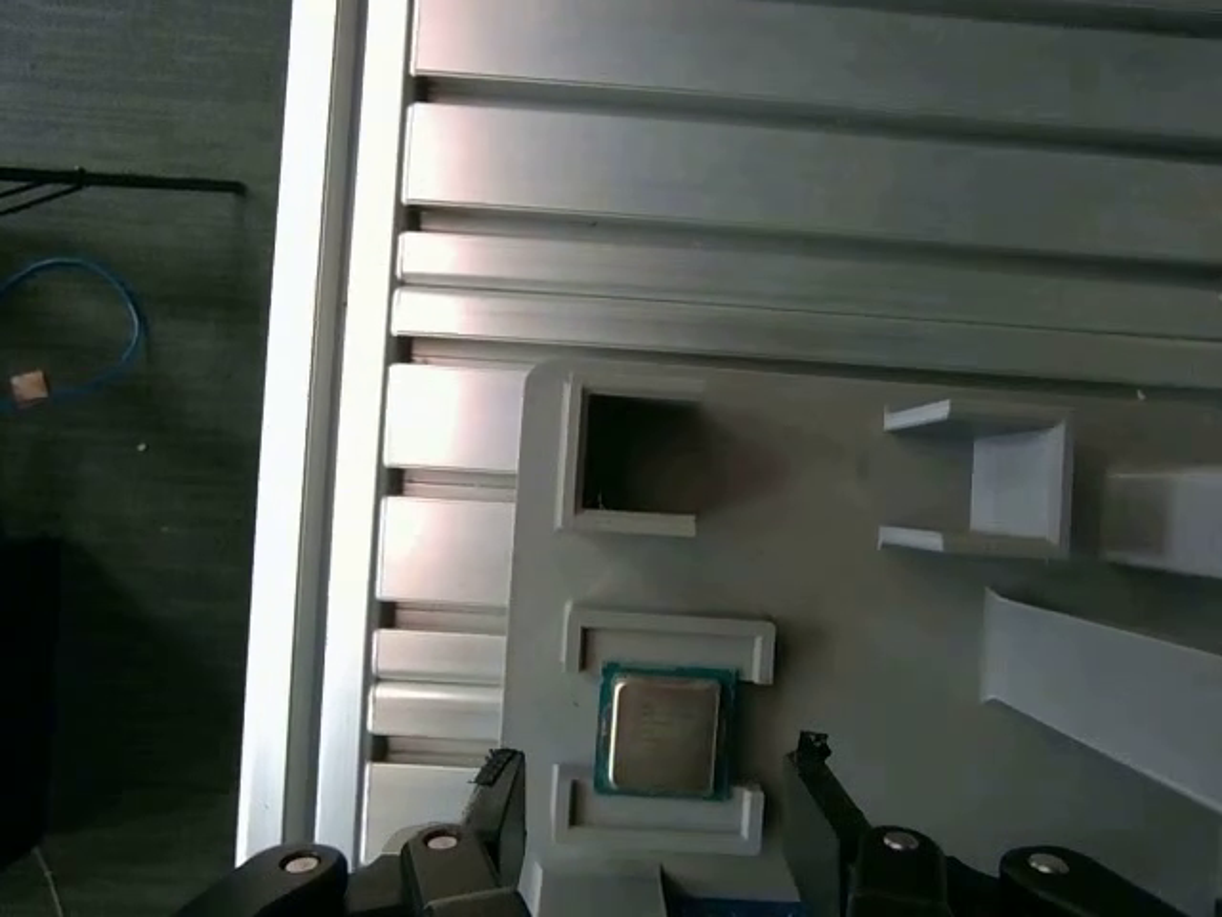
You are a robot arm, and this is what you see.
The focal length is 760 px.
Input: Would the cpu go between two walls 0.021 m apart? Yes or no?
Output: no
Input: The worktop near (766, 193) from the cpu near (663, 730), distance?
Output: 0.161 m
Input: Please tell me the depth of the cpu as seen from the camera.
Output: 0.206 m
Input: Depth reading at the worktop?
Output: 0.230 m
